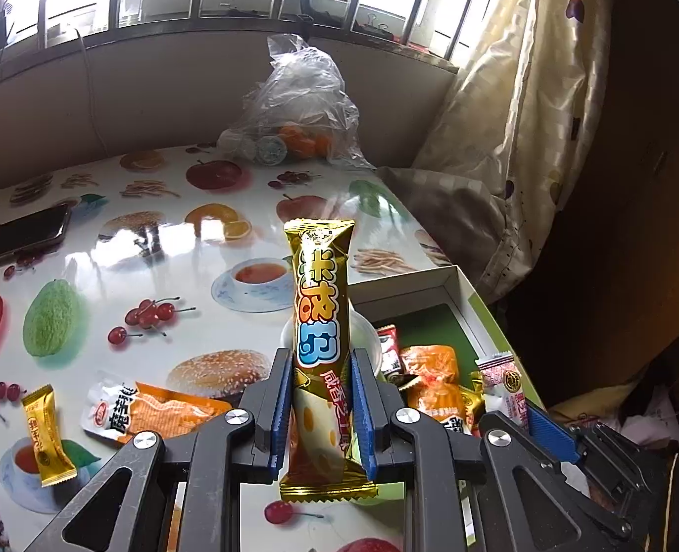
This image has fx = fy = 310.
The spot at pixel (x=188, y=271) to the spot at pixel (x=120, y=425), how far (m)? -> ~0.162 m.
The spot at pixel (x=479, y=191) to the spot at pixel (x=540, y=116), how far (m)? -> ~0.230 m.
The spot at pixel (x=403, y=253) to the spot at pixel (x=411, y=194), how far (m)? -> ~0.314 m.
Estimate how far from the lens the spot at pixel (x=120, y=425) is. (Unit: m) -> ~0.161 m.
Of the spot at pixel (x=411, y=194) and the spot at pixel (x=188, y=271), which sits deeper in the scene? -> The spot at pixel (x=411, y=194).
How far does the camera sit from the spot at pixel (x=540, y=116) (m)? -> ~0.470 m.
